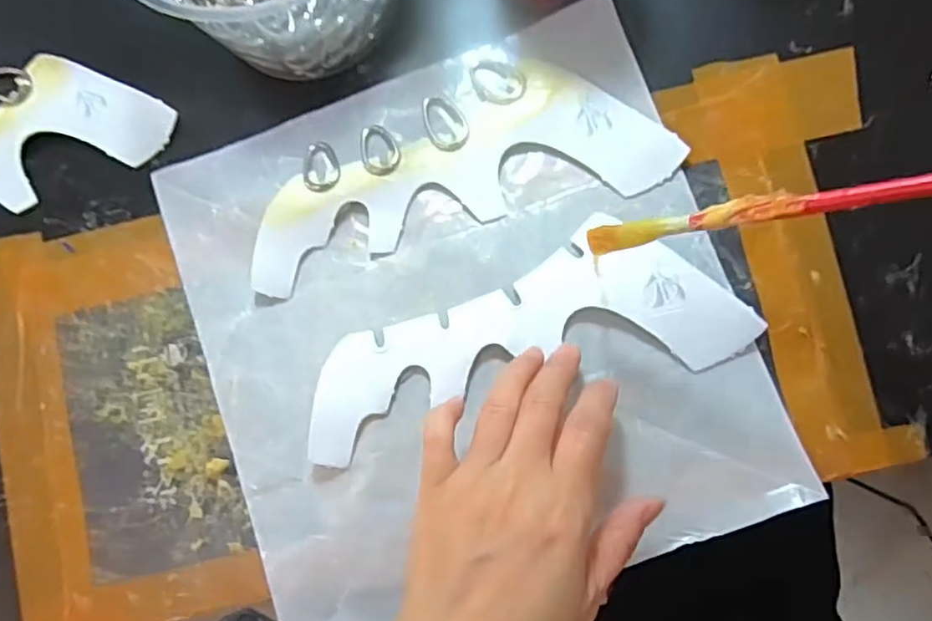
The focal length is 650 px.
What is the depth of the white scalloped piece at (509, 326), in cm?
31.9
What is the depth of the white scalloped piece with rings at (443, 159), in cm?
33.2
